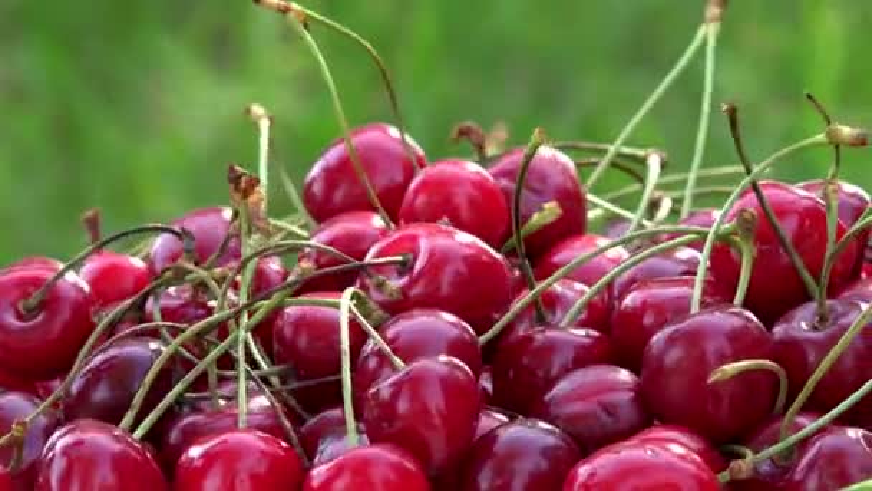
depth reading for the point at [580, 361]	48 centimeters
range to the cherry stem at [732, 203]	48 centimeters
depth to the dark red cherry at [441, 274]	49 centimeters
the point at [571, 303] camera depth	49 centimeters
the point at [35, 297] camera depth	51 centimeters
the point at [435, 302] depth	49 centimeters
